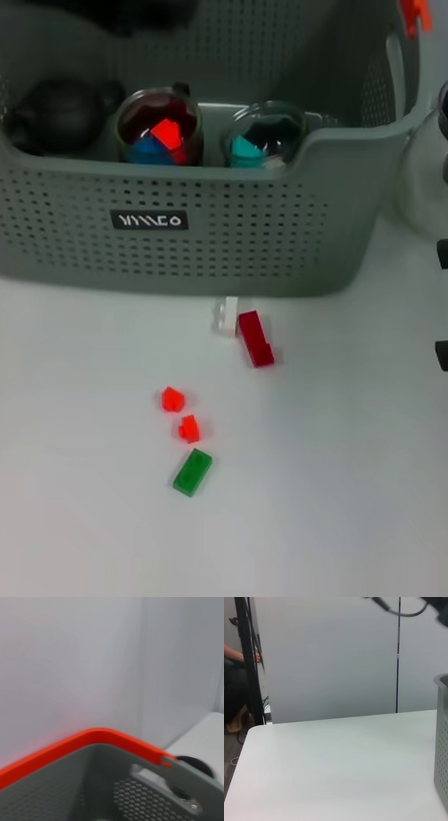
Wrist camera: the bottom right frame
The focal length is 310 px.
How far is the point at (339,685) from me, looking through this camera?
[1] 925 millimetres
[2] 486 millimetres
[1]
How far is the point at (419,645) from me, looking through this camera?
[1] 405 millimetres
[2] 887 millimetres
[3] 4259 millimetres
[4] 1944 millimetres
[2]
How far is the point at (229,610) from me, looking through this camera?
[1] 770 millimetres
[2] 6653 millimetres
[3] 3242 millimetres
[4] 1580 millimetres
[3]
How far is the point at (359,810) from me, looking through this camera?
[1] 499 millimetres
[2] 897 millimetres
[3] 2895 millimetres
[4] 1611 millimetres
[1]
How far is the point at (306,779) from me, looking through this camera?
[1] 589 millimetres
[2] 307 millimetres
[1]
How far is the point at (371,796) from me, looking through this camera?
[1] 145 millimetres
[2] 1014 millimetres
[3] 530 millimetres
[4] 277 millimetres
[3]
